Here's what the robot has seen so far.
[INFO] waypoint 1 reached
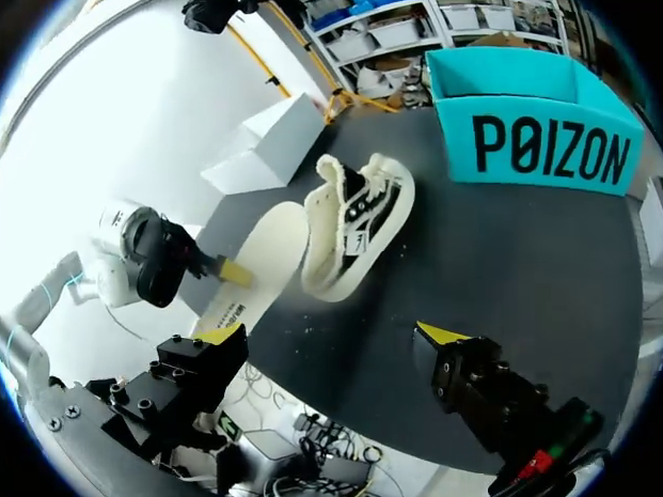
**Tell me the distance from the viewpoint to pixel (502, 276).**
Around 22.7cm.

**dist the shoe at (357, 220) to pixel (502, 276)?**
Around 21.0cm.

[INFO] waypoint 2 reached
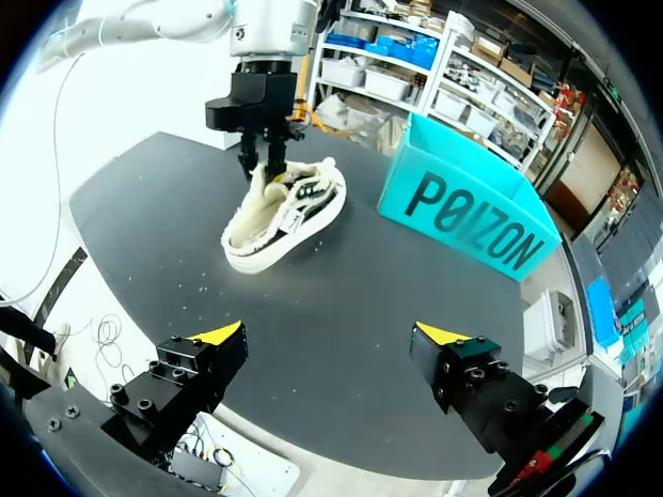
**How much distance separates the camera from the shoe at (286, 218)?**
Around 29.7cm.

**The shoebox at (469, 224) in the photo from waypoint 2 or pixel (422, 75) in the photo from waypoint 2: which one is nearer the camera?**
The shoebox at (469, 224) in the photo from waypoint 2.

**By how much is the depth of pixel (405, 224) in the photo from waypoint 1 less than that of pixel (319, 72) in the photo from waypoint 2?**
152.7cm.

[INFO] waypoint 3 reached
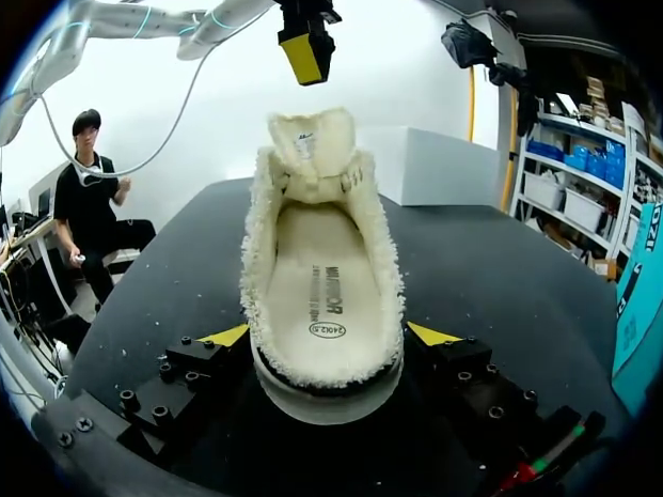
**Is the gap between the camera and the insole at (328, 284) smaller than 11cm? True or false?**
False.

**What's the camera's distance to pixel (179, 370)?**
Around 6.2cm.

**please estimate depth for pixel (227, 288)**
Around 16.9cm.

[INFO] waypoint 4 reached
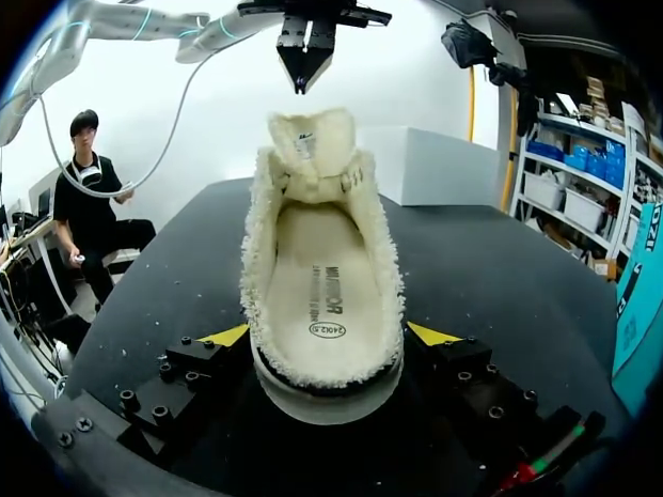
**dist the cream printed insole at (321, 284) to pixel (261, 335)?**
Around 6.3cm.

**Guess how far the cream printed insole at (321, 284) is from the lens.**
Around 13.8cm.

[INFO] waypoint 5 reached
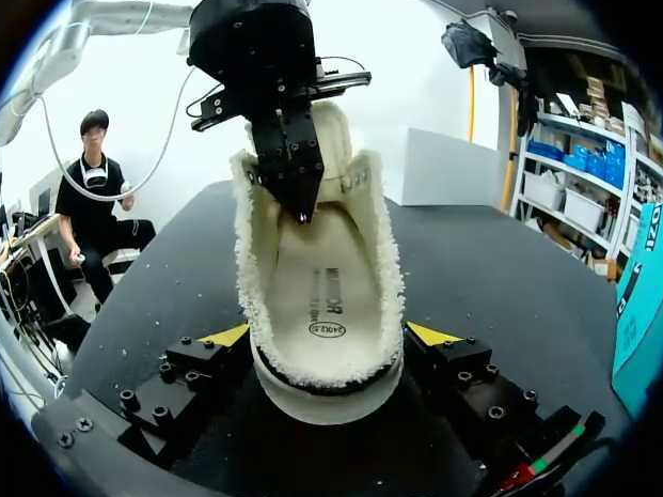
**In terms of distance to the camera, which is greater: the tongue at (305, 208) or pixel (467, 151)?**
Pixel (467, 151).

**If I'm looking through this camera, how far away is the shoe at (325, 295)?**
Around 13.2cm.

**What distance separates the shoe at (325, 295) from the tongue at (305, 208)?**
Around 6.0cm.

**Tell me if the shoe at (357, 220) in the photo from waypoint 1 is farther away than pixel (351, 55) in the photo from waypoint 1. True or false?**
False.

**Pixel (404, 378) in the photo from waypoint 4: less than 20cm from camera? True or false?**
True.

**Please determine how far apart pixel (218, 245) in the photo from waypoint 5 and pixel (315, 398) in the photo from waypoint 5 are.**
Around 21.6cm.

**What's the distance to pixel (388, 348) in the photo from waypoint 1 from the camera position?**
Around 26.2cm.

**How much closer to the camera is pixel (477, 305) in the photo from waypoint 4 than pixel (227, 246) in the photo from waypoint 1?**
43.2cm.

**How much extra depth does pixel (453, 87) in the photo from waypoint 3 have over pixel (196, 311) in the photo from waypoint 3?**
Around 106.0cm.

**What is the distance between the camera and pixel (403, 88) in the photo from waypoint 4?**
Around 122.2cm.

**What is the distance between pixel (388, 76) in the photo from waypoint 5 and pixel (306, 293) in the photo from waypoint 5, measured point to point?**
Around 163.2cm.

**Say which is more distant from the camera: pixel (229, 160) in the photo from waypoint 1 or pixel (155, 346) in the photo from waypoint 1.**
Pixel (155, 346) in the photo from waypoint 1.

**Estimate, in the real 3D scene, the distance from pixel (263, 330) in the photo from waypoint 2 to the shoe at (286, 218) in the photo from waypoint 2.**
Around 14.9cm.

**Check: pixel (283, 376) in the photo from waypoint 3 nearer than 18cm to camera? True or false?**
True.

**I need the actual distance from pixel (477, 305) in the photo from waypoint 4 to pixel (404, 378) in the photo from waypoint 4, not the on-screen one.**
Around 9.9cm.

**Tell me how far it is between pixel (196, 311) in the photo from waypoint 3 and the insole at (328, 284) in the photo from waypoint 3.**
Around 10.1cm.

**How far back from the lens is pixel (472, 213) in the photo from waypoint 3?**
Around 38.0cm.

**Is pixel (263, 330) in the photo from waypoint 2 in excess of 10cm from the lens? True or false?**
True.

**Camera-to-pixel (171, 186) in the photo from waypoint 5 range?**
Around 120.7cm.

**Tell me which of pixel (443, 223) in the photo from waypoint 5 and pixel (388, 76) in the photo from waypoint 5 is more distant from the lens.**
Pixel (388, 76) in the photo from waypoint 5.

